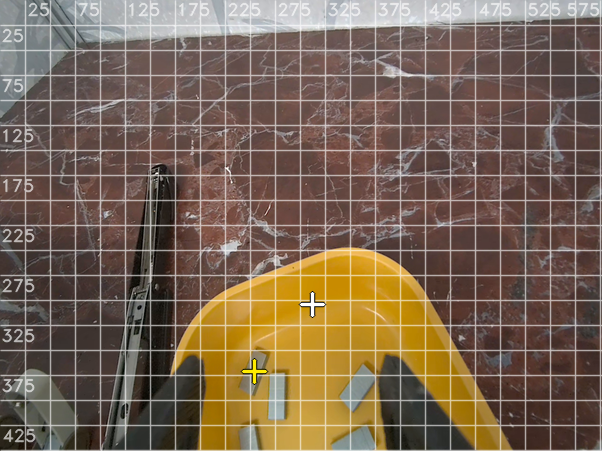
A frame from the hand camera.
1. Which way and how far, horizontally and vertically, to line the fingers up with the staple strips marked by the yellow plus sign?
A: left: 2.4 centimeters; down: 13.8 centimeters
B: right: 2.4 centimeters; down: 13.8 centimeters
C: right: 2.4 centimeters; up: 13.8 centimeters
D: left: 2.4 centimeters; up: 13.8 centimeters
A
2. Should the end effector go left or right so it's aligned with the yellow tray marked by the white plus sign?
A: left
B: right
B
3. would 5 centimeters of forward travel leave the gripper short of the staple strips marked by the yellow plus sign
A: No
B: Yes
B
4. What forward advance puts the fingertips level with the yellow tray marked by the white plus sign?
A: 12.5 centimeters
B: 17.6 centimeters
A
